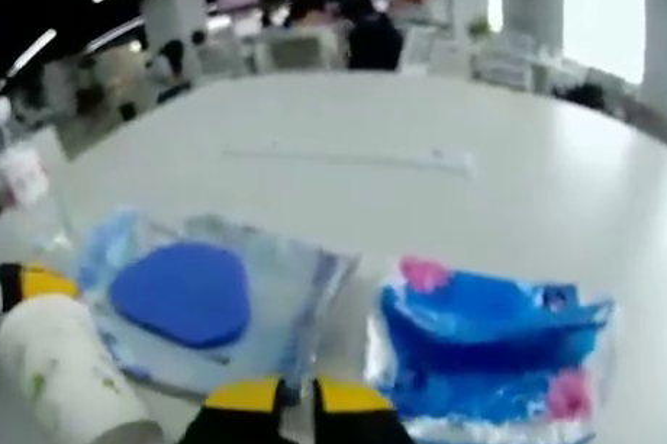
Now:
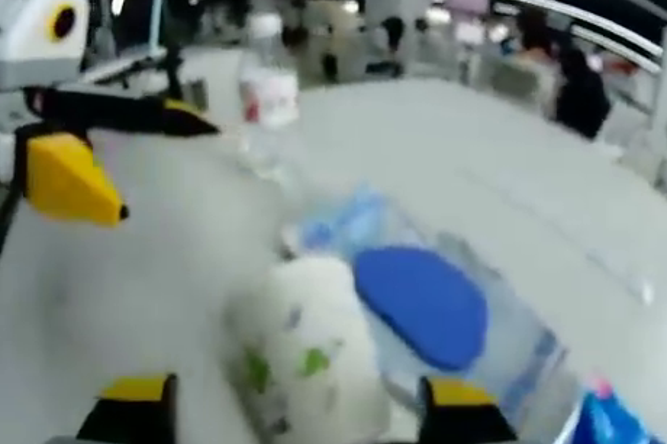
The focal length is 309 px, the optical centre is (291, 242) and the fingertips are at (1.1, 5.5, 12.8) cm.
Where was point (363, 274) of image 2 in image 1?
[118, 293]
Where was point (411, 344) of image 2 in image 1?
[172, 338]
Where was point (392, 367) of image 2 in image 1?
[154, 367]
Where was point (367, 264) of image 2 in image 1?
[122, 282]
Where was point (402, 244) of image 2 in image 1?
[155, 248]
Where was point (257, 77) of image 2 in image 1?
[6, 163]
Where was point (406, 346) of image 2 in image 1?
[168, 341]
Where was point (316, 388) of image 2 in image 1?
[45, 405]
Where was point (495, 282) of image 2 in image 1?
[251, 238]
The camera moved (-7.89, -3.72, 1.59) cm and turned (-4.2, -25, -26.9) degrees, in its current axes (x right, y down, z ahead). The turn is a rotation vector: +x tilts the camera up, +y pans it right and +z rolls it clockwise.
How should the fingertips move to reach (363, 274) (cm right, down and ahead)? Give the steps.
Same point in image 1: (118, 293)
Lens distortion: too large to triangulate
Depth by eye ≈ 20.4 cm
Right of the camera = (x − centre x) × depth / focal length = (363 − 291) × 20.4 / 309 = 4.8 cm
Down from the camera = (y − centre y) × depth / focal length = (274 − 242) × 20.4 / 309 = 2.1 cm
From the fingertips = (right, down, depth) − fingertips = (4.8, 2.1, 20.4) − (1.1, 5.5, 12.8) = (3.7, -3.4, 7.6) cm
Between the fingers? no
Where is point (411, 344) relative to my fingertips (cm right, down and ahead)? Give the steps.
Same point in image 1: (172, 338)
Lens distortion: too large to triangulate
Depth by eye ≈ 16.4 cm
Right of the camera ≈ 7.0 cm
Down from the camera ≈ 6.0 cm
From the fingertips = (right, down, depth) − fingertips = (7.0, 6.0, 16.4) − (1.1, 5.5, 12.8) = (5.9, 0.5, 3.6) cm
Between the fingers? no
